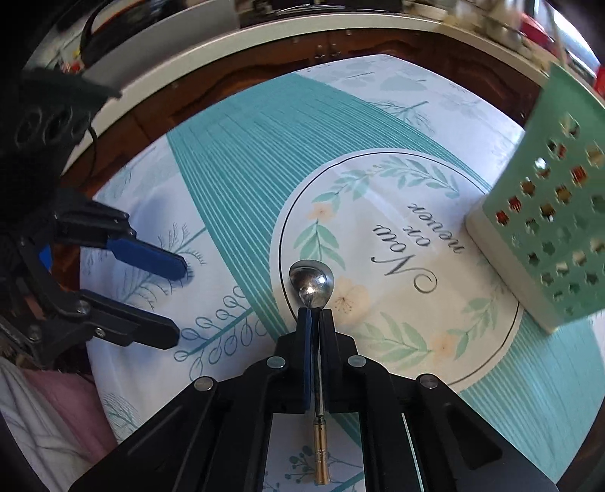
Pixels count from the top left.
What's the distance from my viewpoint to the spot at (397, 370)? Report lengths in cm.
12.9 centimetres.
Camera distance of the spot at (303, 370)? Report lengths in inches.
3.1 inches.
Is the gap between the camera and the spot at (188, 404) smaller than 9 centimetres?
Yep.
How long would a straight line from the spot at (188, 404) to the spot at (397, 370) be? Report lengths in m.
0.120 metres.
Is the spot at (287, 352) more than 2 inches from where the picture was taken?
Yep.
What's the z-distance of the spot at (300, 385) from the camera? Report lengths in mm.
74 millimetres.
